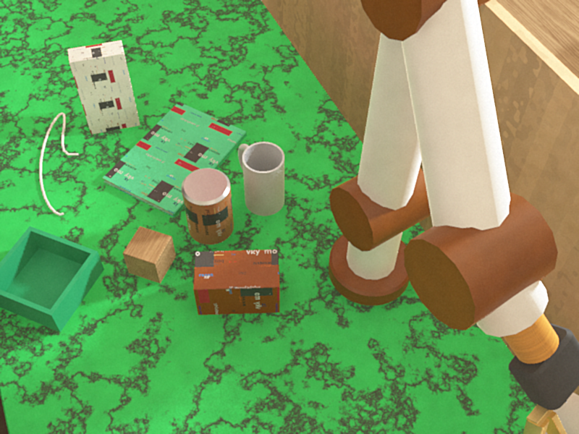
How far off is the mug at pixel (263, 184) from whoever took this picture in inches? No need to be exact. 43 inches
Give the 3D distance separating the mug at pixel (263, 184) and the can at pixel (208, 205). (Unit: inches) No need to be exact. 4 inches
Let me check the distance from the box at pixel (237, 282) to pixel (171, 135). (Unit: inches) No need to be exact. 15 inches
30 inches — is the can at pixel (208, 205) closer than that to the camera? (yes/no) No
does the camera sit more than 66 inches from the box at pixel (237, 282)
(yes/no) No
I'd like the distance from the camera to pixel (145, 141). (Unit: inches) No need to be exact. 49 inches
